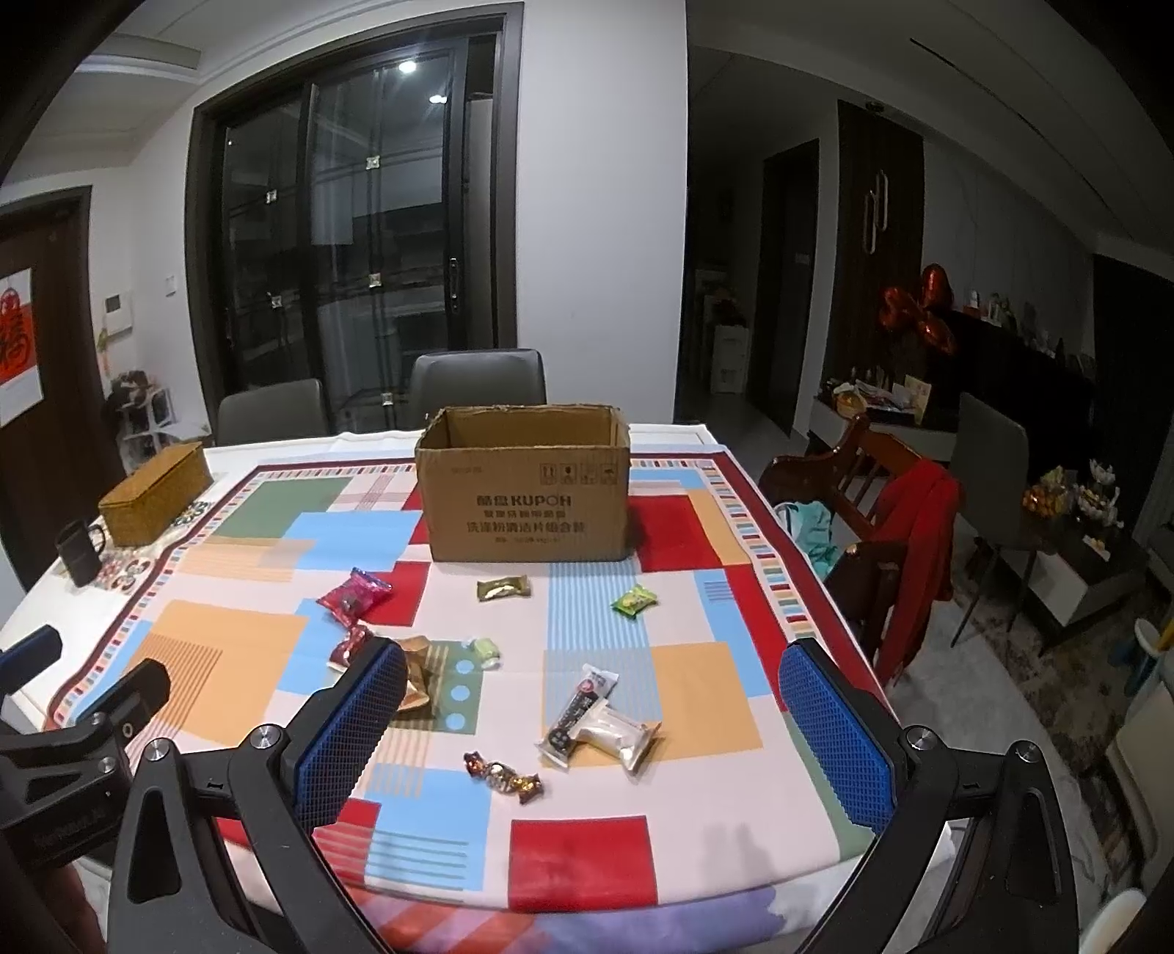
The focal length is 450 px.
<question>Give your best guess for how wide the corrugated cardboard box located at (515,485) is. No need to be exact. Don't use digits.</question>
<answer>Two hundred thirty millimetres</answer>
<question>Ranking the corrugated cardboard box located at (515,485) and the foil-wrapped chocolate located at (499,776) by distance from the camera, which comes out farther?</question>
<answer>The corrugated cardboard box</answer>
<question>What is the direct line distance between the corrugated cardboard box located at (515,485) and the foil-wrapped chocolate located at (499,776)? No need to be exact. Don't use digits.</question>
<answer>Two hundred ninety-six millimetres</answer>
